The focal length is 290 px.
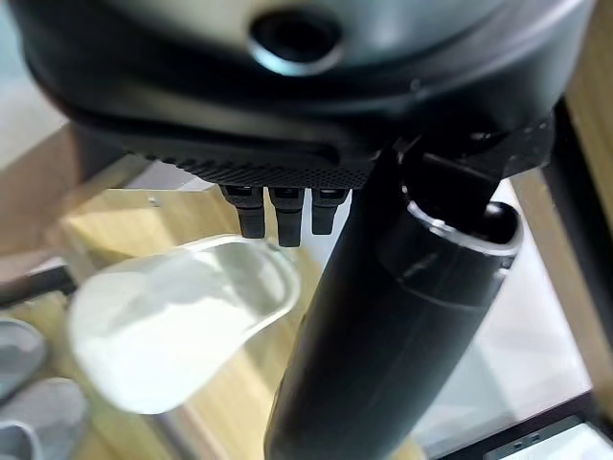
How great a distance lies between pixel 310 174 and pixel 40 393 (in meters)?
0.471

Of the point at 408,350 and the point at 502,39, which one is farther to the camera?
the point at 408,350

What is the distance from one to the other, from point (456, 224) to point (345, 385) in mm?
48

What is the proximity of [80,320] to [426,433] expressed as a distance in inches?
22.52

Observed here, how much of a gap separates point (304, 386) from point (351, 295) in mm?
35

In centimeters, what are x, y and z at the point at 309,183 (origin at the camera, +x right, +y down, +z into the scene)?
(-0.3, -1.7, 8.4)

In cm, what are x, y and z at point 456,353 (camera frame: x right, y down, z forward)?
(3.2, 2.6, 6.8)

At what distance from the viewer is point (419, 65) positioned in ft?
0.150

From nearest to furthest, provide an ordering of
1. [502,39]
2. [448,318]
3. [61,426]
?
[502,39] → [448,318] → [61,426]

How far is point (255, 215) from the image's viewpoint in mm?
138

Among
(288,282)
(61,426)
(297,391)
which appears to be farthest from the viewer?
(61,426)

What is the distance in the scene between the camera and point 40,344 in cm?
36.0

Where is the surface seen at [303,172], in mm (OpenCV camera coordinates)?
(-5, -18, 75)

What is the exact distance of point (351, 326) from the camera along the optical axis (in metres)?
0.068

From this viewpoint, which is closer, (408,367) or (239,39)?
(239,39)

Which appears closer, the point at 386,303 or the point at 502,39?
the point at 502,39

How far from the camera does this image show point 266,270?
24.8 centimetres

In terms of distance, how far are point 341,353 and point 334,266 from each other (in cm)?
2.1

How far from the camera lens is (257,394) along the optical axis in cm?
25.0

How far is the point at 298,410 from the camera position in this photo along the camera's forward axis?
8.6cm

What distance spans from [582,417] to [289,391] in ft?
2.024

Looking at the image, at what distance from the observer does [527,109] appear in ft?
0.172

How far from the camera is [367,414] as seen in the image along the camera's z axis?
0.250 feet
